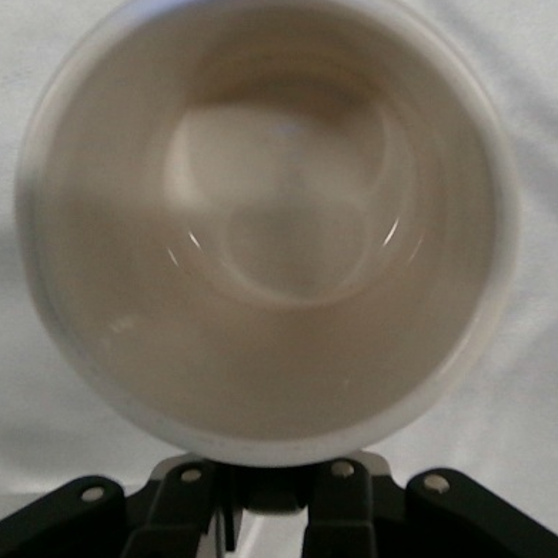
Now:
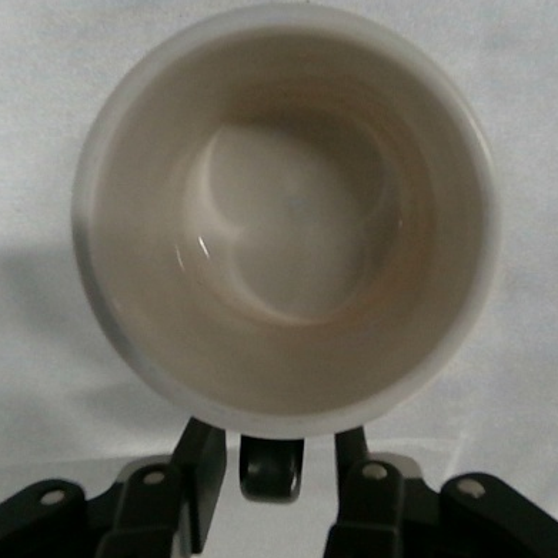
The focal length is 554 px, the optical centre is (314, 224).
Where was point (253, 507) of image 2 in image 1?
hidden
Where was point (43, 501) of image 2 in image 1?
on the gripper
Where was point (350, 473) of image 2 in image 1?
on the gripper
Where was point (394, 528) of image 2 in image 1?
on the gripper
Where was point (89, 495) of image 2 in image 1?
on the gripper
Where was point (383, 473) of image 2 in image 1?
on the gripper
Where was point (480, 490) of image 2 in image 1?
on the gripper
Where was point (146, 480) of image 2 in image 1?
on the gripper
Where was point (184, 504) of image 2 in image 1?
on the gripper
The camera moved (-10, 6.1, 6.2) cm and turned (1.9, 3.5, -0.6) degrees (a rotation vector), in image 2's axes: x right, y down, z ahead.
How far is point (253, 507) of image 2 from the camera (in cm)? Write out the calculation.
In image 1: hidden, so can't triangulate
Estimated depth ≈ 21.2 cm
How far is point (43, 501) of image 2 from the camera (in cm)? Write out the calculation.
In image 1: it moves with the camera, so can't triangulate
Estimated depth ≈ 10.5 cm
